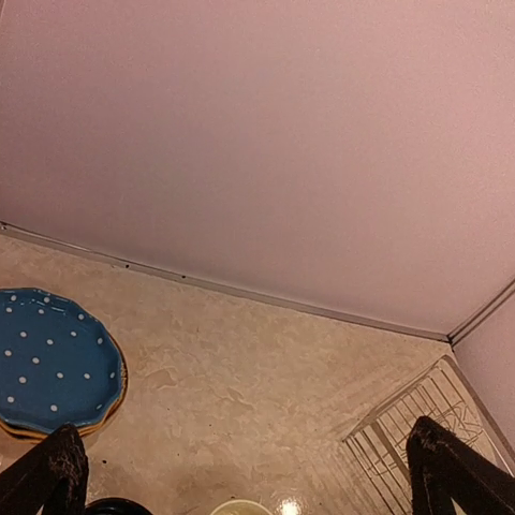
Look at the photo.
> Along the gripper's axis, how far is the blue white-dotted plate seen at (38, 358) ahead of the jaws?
The blue white-dotted plate seen at (38, 358) is 0.22 m ahead.
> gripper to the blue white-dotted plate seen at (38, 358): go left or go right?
Left, as far as I can tell.
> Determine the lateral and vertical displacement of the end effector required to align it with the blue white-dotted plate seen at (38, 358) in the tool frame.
To line the gripper up with the blue white-dotted plate seen at (38, 358) in its own frame, it should move 0.23 m to the left and 0.18 m down.
